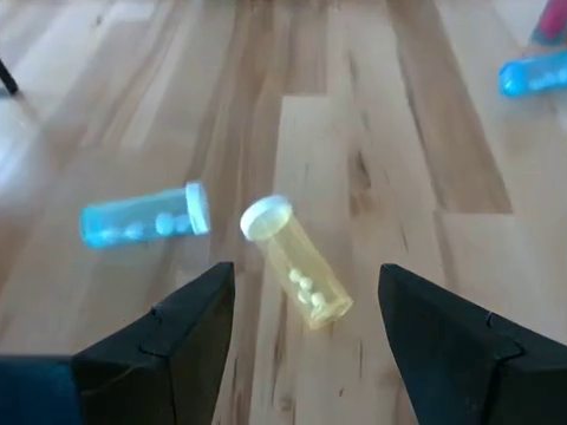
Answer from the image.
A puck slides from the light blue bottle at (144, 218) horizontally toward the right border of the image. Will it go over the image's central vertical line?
Yes.
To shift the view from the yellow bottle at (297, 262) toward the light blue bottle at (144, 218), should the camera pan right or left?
Left.
